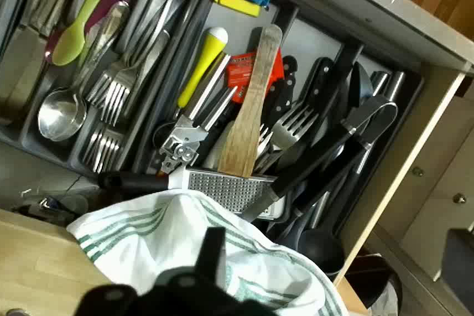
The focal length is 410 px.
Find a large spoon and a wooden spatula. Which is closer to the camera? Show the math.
Large spoon: at (62, 111), depth ≈ 51.9 cm
Wooden spatula: at (239, 154), depth ≈ 57.5 cm
Compare the depths: 51.9 < 57.5
Closer: large spoon
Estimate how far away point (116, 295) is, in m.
0.11
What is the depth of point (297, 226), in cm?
61.9
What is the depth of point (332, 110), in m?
0.60
